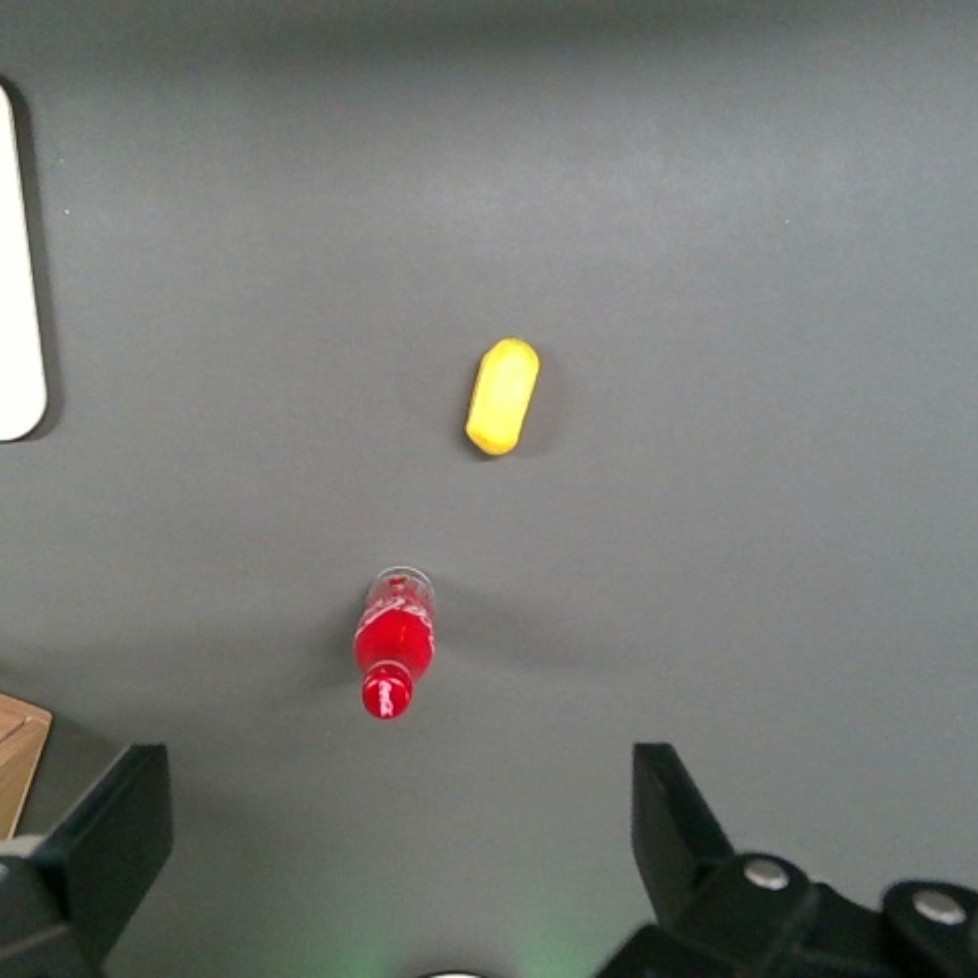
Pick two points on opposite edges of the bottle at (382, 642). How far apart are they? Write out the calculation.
Real size ≈ 5.0 cm
Edges: (355, 642), (432, 642)
Size in the image = 432 - 355 = 77 px
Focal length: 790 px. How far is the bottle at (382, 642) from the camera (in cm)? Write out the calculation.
Depth = focal length × real size / size in the image = 790 × 5.0 / 77 = 51.3 cm
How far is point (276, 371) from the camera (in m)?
0.59
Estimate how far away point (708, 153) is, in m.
0.57
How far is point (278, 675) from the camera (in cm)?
62.3
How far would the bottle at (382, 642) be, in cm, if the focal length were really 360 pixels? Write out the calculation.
Depth = focal length × real size / size in the image = 360 × 5.0 / 77 = 23.4 cm
